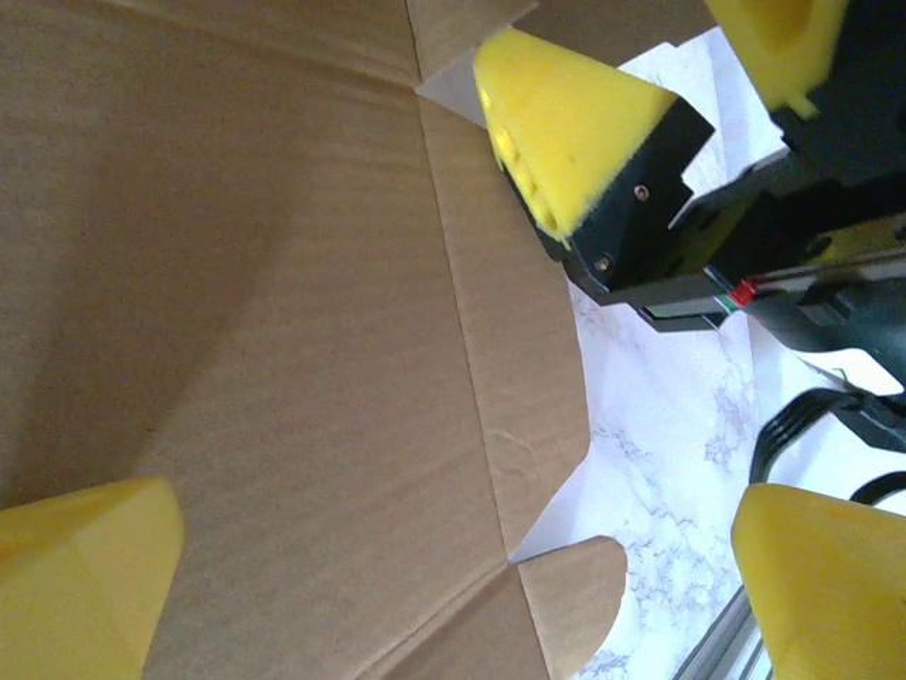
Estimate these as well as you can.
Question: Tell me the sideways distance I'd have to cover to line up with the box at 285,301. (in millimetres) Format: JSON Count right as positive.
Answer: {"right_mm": -42}

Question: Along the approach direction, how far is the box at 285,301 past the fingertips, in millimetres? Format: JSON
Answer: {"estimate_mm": 51}

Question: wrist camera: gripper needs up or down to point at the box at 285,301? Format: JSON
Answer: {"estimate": "up"}

